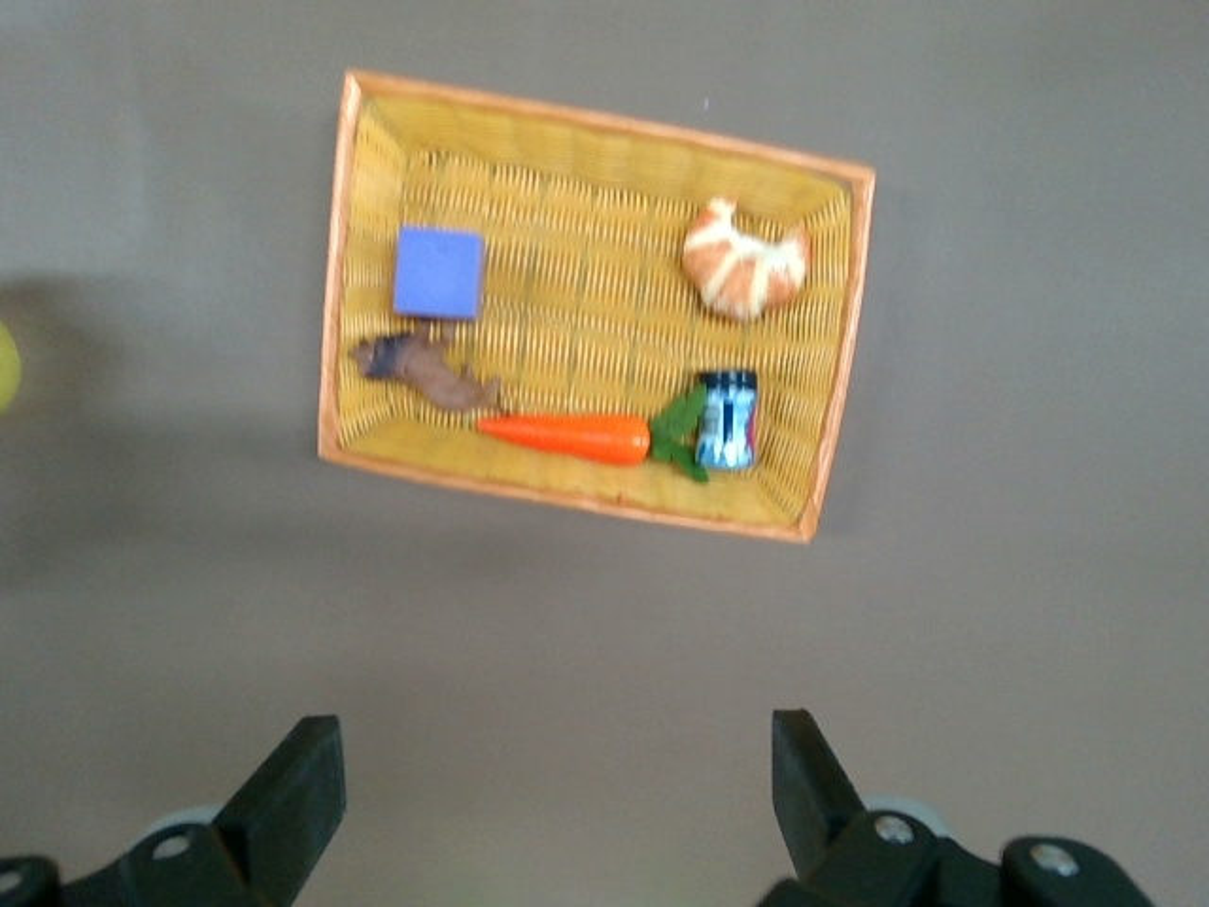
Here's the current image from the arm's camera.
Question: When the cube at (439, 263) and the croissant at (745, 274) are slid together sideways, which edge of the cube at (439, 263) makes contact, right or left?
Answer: right

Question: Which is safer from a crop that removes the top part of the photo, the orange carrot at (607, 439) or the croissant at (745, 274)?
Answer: the orange carrot

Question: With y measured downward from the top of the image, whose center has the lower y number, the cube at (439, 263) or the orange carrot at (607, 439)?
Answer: the cube

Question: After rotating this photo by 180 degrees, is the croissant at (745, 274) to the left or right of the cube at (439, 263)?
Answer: left

